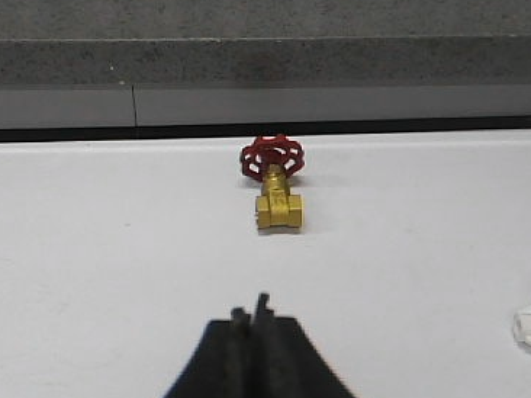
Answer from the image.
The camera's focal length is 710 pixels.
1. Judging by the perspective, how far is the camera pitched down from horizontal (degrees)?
38
